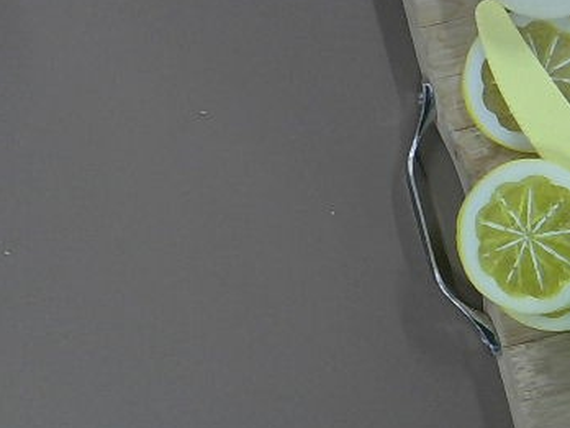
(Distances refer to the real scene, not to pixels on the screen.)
**How far does the spot at pixel (38, 266) sit from the spot at pixel (107, 418)?**
Approximately 6.9 cm.

**Is the spot at pixel (446, 333) more than 60 cm from where the picture was taken? True or false?**
False.

**Estimate the camera's range to the spot at pixel (90, 12).**
Approximately 31.7 cm.

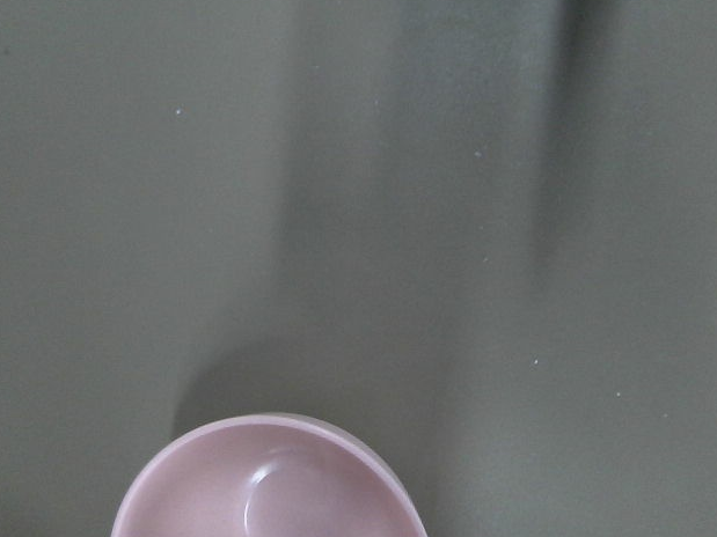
**How far does the spot at pixel (74, 71) sit from the spot at pixel (277, 377)?**
Approximately 19.0 cm.

**Is the spot at pixel (74, 71) more than 62 cm from where the picture was taken? True or false?**
False.

**Estimate the camera's range to the spot at pixel (516, 340).**
Approximately 25.1 cm.

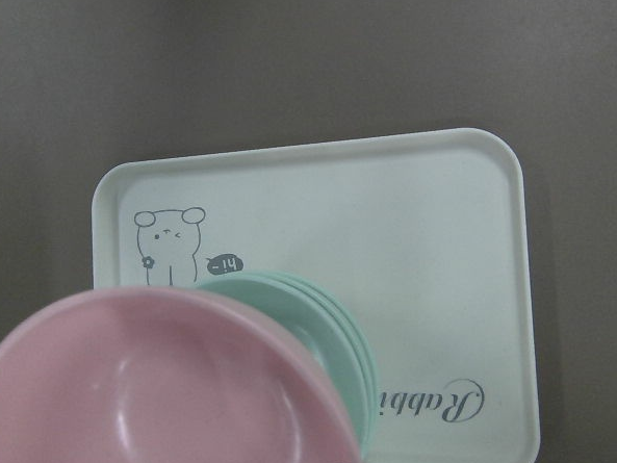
**How far does the spot at pixel (13, 179) sit from the spot at pixel (315, 60)?**
Approximately 27.0 cm.

**Is the spot at pixel (544, 193) more than 60 cm from where the picture was taken? True or false?**
False.

**Estimate the camera's range to the spot at pixel (13, 179).**
Approximately 40.3 cm.

